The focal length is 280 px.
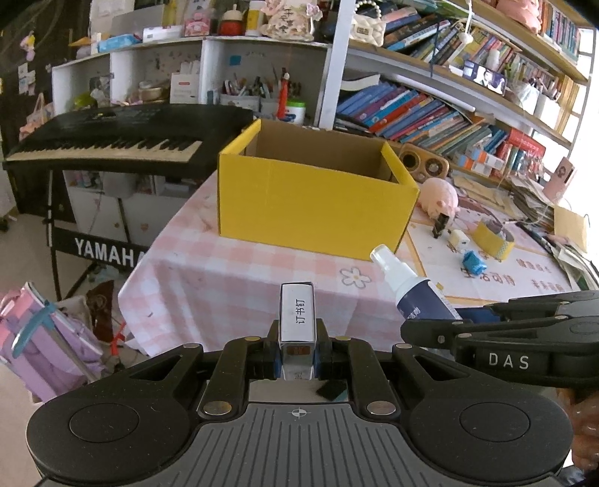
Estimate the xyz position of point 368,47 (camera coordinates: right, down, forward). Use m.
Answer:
(0.187, -0.580, 0.590)

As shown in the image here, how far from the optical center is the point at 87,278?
1.099 metres

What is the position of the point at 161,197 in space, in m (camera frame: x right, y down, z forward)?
(-0.564, -0.246, 1.019)

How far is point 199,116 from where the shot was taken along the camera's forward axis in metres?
0.682

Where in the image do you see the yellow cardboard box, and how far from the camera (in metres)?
(314, 202), 0.323 metres

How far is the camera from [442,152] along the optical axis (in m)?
0.817

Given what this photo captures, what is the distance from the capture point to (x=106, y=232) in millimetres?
1104

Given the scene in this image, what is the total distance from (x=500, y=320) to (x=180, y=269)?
33.2 cm

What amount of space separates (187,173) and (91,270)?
1.042 metres

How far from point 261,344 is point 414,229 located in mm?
430

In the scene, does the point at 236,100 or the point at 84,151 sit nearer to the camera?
the point at 84,151

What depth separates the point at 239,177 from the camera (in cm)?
31.0

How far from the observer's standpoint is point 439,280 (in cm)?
36.6

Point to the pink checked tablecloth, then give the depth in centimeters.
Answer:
(224, 270), 31.9 centimeters

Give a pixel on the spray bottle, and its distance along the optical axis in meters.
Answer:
(407, 284), 0.189 meters

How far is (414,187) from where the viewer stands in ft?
0.981

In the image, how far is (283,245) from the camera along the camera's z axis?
0.367 m

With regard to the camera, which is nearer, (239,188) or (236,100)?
(239,188)

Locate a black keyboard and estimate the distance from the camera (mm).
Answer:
(124, 138), 603 mm

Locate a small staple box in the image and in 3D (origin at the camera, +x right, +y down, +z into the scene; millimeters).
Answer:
[298, 318], at (-1, 24, 110)

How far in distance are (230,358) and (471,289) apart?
15.59 inches

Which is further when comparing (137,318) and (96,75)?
(96,75)
